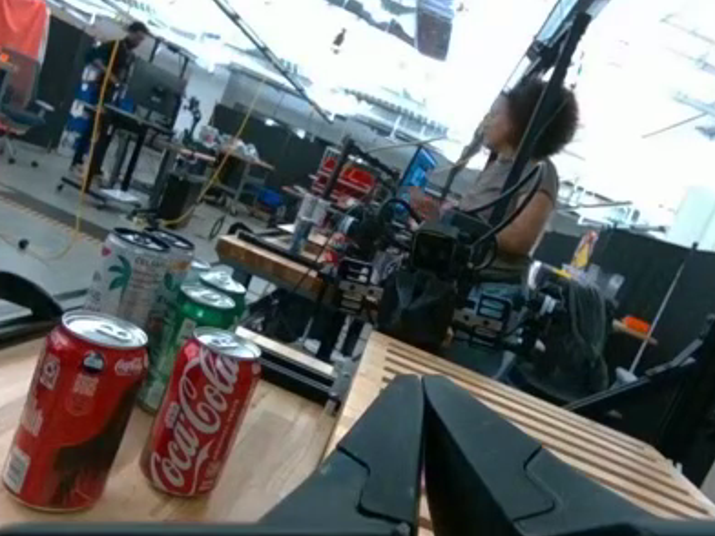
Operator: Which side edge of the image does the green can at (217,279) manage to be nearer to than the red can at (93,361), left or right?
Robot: right
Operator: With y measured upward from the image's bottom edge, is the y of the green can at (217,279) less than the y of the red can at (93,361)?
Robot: no
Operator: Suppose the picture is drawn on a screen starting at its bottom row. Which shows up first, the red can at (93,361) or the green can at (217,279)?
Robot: the red can
